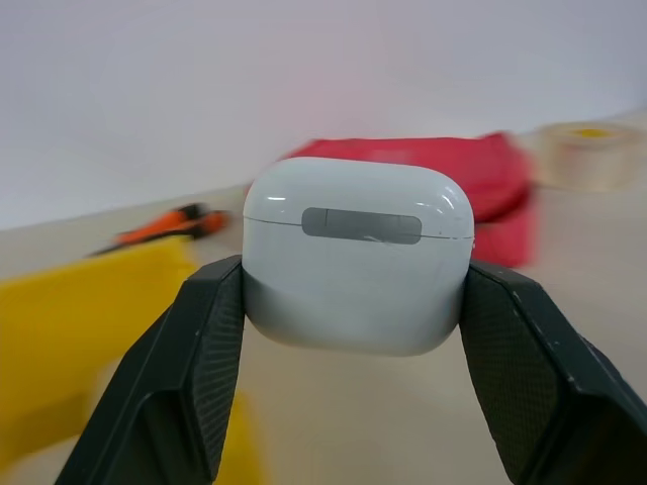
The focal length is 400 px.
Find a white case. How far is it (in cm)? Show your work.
Location: (359, 254)
Endpoints: (243, 246), (468, 267)
Apparent size = √((468 - 243)² + (267 - 246)²) = 226 px
Physical size ≈ 5.0 cm
Distance = focal length × physical size / apparent size = 400 × 5.0 / 226 = 8.8 cm
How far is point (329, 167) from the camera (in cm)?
8.8
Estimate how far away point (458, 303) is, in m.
0.09
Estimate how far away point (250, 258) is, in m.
0.09
